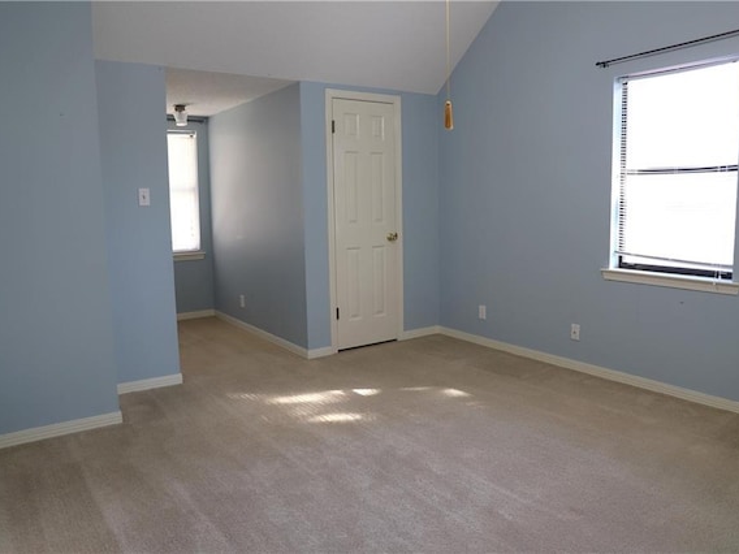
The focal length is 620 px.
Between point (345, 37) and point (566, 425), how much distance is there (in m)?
2.95

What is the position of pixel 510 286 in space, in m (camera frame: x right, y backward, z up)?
(1.12, -4.89, -0.08)

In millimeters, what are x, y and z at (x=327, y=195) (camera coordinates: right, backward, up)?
(-334, -4884, 644)

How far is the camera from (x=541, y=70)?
444 centimetres

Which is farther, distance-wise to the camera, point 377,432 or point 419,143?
point 419,143

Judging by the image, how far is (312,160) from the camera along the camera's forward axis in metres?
4.79

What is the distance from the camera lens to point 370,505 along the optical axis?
102 inches

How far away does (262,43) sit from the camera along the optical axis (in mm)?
4155

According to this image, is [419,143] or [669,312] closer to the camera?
[669,312]

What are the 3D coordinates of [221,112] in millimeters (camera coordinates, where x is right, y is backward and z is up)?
(-1455, -6088, 1622)

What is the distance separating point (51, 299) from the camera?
332 centimetres

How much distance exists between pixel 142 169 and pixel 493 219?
266 cm

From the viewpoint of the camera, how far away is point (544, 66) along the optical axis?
4.42m

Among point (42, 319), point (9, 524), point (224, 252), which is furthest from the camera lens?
point (224, 252)

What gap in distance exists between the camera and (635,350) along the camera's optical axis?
159 inches

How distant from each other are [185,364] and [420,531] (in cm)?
297

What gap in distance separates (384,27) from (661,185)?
2.17m

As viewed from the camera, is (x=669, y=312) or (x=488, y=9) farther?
(x=488, y=9)

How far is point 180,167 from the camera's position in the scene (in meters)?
6.41

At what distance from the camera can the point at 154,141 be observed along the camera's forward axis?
13.6 ft

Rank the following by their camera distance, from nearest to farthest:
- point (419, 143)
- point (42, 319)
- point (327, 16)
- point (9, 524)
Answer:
point (9, 524) < point (42, 319) < point (327, 16) < point (419, 143)

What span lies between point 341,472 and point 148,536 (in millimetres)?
883

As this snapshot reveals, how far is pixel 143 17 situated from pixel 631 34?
2978 millimetres
